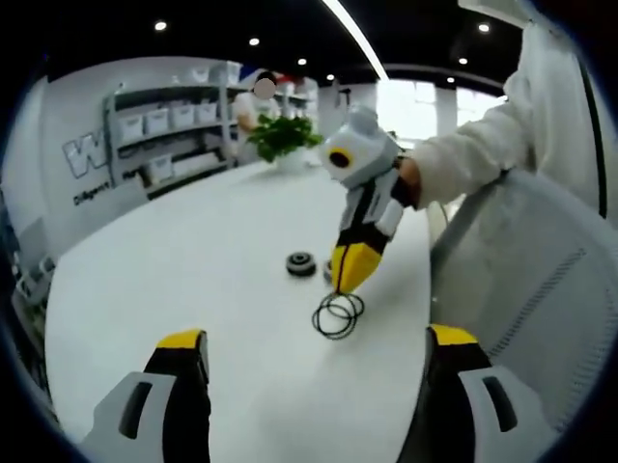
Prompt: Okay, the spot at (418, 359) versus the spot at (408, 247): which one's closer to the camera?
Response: The spot at (418, 359).

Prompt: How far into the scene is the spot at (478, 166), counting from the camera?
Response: 8.4 inches.

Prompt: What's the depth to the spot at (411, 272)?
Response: 10.9 inches.

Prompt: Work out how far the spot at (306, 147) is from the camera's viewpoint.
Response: 36.1 inches.

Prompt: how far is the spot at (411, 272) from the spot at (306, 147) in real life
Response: 32.4 inches.

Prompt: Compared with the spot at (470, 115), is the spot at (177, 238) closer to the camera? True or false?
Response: True.

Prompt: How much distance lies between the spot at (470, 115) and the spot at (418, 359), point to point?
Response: 230.8 inches.

